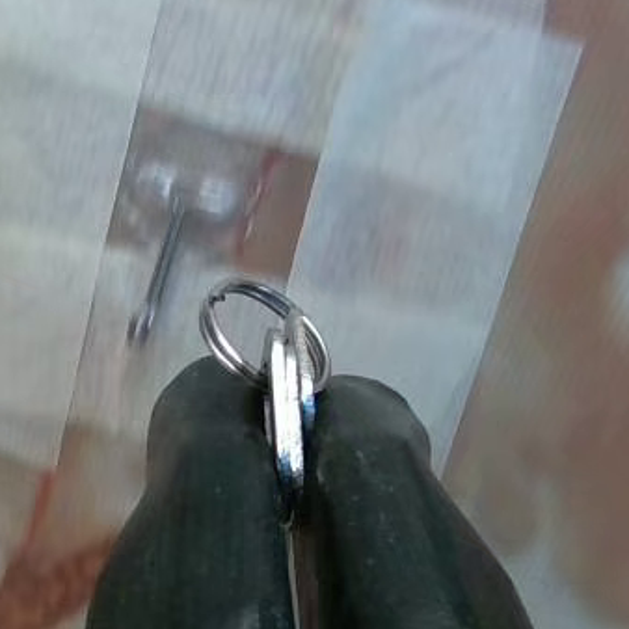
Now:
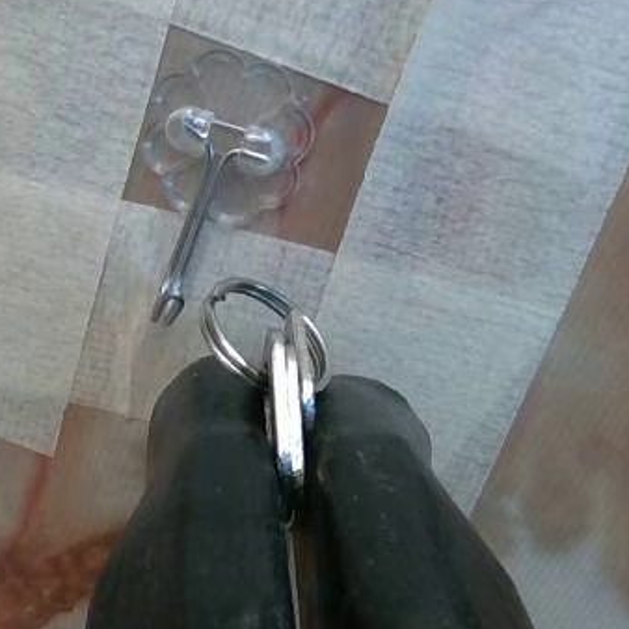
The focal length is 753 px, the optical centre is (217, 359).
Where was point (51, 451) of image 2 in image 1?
[53, 466]
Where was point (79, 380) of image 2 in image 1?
[75, 402]
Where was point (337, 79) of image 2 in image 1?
[277, 140]
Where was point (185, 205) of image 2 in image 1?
[156, 249]
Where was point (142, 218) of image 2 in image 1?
[122, 261]
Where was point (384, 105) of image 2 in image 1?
[315, 160]
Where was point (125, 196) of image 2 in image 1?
[108, 243]
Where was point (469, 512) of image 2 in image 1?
hidden
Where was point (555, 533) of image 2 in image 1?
[507, 536]
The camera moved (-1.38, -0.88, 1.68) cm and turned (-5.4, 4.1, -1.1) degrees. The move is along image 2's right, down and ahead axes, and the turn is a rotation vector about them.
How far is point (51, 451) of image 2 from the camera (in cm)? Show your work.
Match in image 1: (53, 466)
Lens distortion: small
Without the rotation = (53, 466) rotated by (5.4, -4.1, 1.1) degrees = (-4, 392)
Disparity in y = 392 - 451 = -59 px
Pixels from centre = 392 - 359 = 33 px
Depth = (focal length * move down - pixels from centre * move ahead) / disparity = (753 * (-0.88) - 33 * 1.68) / (-59) = (-662.64 - 55.44) / (-59) = -718.08 / (-59) = 12.2 cm
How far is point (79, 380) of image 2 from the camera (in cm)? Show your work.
Match in image 1: (75, 402)
Lens distortion: small
Without the rotation = (75, 402) rotated by (5.4, -4.1, 1.1) degrees = (18, 328)
Disparity in x = 18 - 79 = -61 px
Pixels from centre = 18 - 217 = -199 px
Depth = (focal length * move right - pixels from centre * move ahead) / disparity = (753 * (-1.38) - (-199) * 1.68) / (-61) = (-1039.14 - (-334.32)) / (-61) = -704.82 / (-61) = 11.6 cm
